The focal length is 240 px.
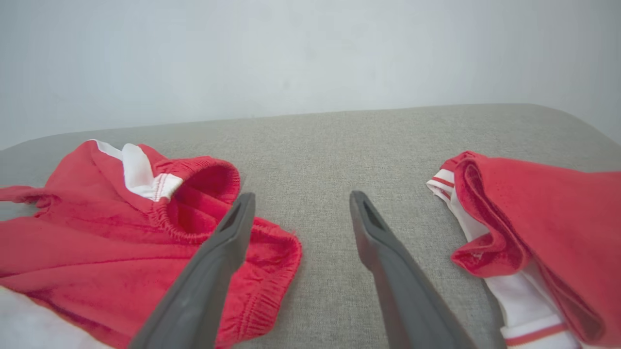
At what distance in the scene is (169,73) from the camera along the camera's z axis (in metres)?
0.494

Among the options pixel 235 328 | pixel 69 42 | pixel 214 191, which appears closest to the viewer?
pixel 235 328

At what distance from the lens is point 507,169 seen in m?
0.154

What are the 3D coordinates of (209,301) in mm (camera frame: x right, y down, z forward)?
(-26, 34, 62)

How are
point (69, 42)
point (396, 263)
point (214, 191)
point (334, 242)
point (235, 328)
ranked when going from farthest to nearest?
point (69, 42) > point (214, 191) > point (334, 242) > point (235, 328) > point (396, 263)

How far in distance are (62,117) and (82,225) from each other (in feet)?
2.092

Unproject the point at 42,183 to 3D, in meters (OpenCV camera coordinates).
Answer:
(-0.314, 0.013, 0.264)

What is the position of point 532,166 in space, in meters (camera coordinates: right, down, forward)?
(0.153, -0.004, 0.158)

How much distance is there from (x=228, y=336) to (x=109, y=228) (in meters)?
0.128

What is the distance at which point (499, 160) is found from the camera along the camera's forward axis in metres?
0.160

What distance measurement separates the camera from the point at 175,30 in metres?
0.443

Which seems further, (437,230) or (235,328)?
(437,230)

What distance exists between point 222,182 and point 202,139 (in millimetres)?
133

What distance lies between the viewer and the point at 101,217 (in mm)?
179

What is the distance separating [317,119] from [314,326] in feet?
0.859

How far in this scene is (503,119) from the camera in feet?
1.000

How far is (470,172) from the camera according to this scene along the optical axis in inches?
6.41

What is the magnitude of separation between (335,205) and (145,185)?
14.2 cm

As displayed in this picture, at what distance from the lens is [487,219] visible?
5.81 inches

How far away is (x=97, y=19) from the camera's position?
0.439 meters

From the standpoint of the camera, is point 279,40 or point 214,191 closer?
point 214,191

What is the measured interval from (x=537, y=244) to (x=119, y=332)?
237mm

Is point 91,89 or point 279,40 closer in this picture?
point 279,40
